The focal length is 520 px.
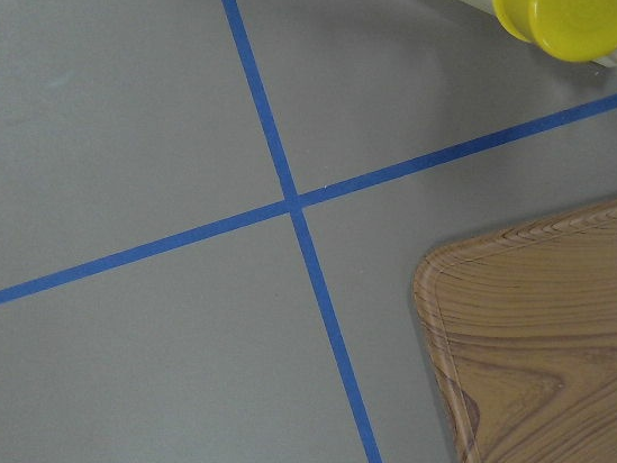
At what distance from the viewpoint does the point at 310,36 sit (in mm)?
387

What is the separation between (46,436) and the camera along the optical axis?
0.415m

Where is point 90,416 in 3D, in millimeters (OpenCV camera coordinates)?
(-169, 144, 411)

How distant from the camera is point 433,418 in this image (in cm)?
39.0

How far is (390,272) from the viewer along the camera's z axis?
0.388 meters

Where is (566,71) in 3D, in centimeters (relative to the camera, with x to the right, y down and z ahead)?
(18.8, -11.7, 37.3)

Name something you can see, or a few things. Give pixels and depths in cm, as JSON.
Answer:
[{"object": "yellow cup", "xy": [574, 3], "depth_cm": 27.5}, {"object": "wooden board", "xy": [574, 363], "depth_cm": 36.6}]

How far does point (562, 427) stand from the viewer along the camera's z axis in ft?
1.209

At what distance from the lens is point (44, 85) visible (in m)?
0.404

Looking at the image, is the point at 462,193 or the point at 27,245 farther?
the point at 27,245

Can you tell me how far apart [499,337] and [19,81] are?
407mm

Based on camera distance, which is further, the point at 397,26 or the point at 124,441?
the point at 124,441

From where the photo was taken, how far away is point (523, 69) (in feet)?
1.231

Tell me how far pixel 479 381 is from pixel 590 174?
0.171 metres

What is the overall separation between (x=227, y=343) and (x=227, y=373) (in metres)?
0.023

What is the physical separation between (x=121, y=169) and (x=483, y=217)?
274 millimetres

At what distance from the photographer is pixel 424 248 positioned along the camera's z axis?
0.386 meters
